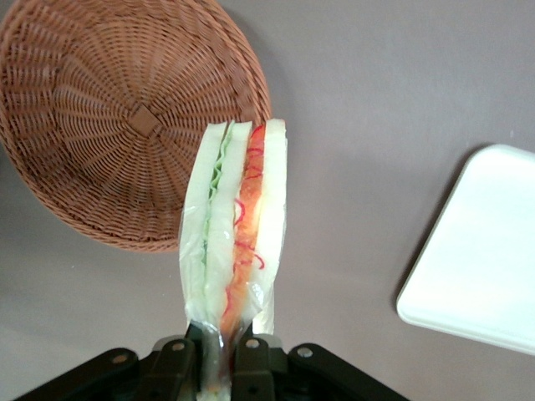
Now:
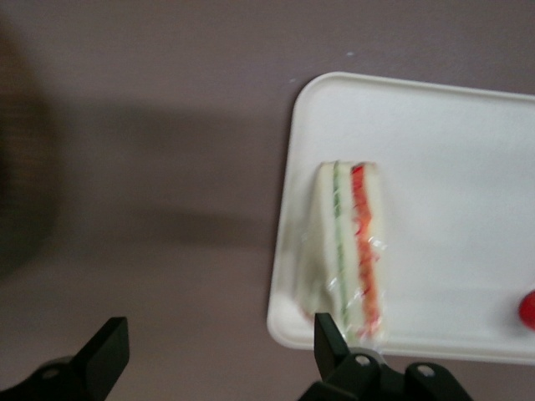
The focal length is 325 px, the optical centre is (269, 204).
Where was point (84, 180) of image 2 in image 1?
[304, 182]
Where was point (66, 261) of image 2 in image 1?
hidden
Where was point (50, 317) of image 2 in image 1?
hidden
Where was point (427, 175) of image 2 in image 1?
out of view
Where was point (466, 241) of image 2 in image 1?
out of view
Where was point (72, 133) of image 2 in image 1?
[308, 150]
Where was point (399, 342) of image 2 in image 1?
[482, 332]
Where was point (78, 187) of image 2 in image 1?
[298, 187]
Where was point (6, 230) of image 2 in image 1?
hidden
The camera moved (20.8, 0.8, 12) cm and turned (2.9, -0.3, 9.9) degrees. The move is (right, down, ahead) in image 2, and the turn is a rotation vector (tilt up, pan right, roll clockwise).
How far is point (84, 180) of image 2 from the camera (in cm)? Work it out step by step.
In image 1: (304, 182)
Lens distortion: small
Without the rotation = (304, 182) rotated by (-2.9, 0.3, -9.9) degrees = (303, 193)
Parallax in x = 303 − 84 = 219 px
Pixels from centre = 303 − 269 = 34 px
Depth = (focal length × move right − pixels from centre × move ahead) / parallax = (325 × 20.8 − 34 × 12) / 219 = (6760 − 408) / 219 = 6352 / 219 = 29.0 cm
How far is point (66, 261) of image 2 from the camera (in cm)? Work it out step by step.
In image 1: hidden, so can't triangulate
Depth ≈ 31.2 cm
